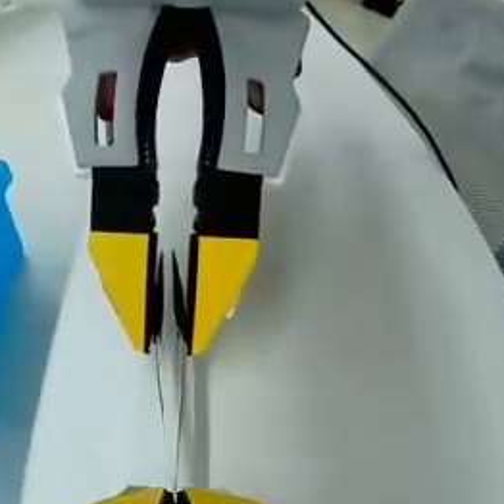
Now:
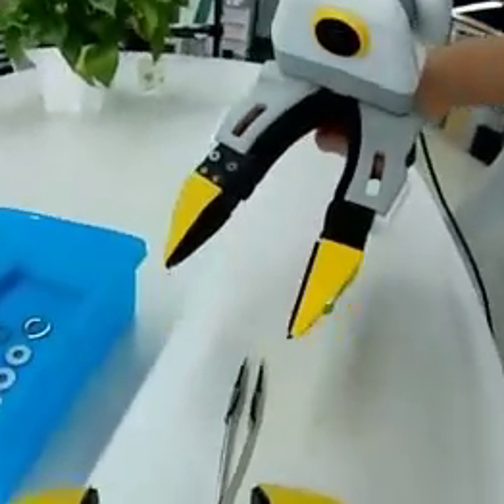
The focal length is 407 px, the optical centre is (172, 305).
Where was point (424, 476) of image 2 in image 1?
[423, 365]
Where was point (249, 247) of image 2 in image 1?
hidden
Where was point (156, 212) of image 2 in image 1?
[30, 125]
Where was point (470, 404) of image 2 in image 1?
[449, 266]
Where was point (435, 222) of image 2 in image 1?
[352, 69]
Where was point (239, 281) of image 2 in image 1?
hidden
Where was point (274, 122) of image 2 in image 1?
moved
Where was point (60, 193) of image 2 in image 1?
out of view
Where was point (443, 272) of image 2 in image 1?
[376, 120]
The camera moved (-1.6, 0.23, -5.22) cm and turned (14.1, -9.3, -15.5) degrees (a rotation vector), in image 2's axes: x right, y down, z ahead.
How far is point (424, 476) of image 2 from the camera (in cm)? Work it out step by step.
Match in image 1: (423, 365)
Lens distortion: too large to triangulate
Depth by eye ≈ 17.7 cm
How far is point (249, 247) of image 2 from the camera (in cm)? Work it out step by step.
Match in image 1: hidden, so can't triangulate
Depth by eye ≈ 34.0 cm
